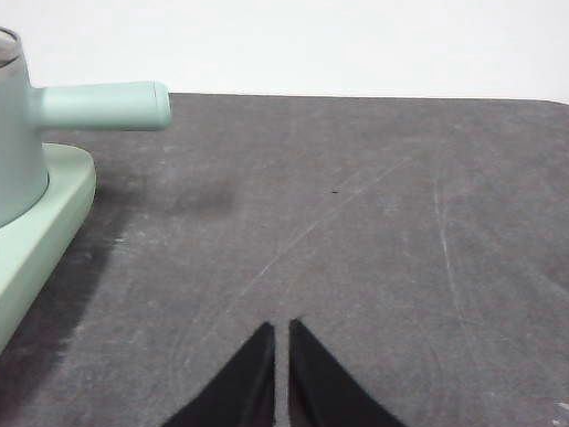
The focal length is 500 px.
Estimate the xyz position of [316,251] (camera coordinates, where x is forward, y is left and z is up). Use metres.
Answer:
(0.379, -0.024, -0.029)

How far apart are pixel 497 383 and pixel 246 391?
0.235 metres

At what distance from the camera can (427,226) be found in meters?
0.415

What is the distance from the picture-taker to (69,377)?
0.267 m

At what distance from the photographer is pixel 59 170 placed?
0.354m

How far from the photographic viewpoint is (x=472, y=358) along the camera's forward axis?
292 millimetres

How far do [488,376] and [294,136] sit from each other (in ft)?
1.203

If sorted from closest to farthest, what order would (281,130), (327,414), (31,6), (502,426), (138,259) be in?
(327,414)
(502,426)
(138,259)
(281,130)
(31,6)

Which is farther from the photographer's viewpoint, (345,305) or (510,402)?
(345,305)

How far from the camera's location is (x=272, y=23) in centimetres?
66.6

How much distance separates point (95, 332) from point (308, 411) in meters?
0.242

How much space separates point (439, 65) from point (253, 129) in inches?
11.39

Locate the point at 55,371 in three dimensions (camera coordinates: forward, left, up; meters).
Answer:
(0.270, 0.124, -0.086)

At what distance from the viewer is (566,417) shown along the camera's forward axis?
0.848 ft

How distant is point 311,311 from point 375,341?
0.045m

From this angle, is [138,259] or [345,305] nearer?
[345,305]

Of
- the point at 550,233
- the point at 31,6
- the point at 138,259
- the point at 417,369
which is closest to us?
the point at 417,369

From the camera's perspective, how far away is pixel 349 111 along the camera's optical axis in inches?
26.14

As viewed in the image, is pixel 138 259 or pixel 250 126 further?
pixel 250 126

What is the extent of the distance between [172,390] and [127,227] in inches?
6.68

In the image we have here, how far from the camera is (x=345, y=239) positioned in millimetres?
394

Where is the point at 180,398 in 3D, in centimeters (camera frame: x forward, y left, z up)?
(25.9, 5.4, -9.7)

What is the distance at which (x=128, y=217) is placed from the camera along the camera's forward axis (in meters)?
0.410
